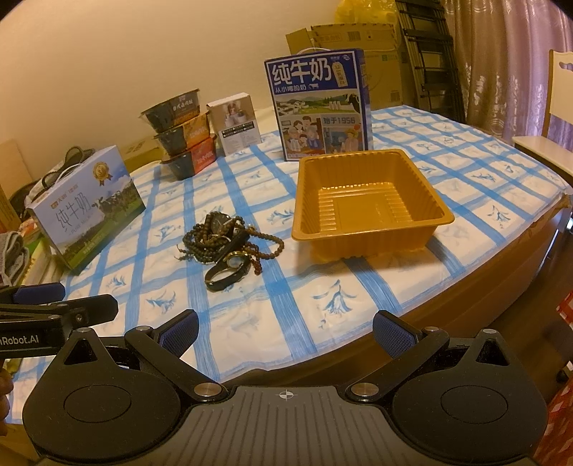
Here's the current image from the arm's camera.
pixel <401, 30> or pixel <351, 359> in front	Pixel <351, 359>
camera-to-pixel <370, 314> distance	11.9 in
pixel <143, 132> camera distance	46.4 in
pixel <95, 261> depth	20.6 in
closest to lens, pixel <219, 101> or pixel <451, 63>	Pixel <219, 101>
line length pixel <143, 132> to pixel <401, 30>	61.6 in
